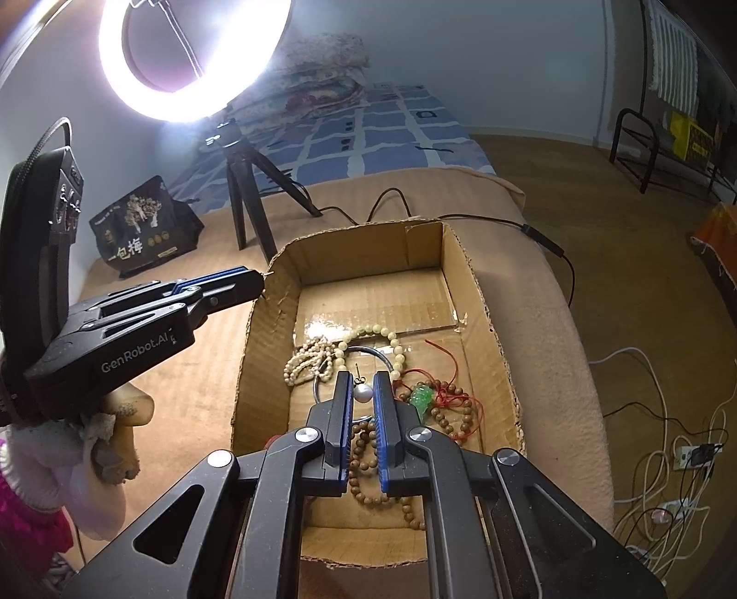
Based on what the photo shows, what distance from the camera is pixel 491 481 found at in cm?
5.8

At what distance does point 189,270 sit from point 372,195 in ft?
1.03

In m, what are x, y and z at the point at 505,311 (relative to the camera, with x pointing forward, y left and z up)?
(0.251, -0.139, -0.005)

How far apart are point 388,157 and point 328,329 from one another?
41.2cm

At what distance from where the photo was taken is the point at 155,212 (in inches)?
14.48

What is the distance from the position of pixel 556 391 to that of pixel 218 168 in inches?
36.82

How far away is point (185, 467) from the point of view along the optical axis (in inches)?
8.00

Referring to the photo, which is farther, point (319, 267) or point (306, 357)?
point (319, 267)

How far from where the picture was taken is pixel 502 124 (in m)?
1.19

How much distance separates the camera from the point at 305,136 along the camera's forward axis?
71.5 cm

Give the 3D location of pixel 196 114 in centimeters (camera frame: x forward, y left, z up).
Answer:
(20.9, 17.5, 20.1)

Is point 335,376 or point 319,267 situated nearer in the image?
point 335,376

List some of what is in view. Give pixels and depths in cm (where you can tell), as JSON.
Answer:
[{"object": "cardboard box", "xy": [465, 262], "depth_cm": 21.1}, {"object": "bead bracelets", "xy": [368, 343]}]

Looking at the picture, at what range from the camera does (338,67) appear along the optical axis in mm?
681

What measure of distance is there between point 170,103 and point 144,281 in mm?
344

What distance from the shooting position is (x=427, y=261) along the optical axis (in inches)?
11.11

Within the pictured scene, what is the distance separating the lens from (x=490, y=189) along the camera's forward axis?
377 millimetres

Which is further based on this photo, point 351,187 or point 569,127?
point 569,127
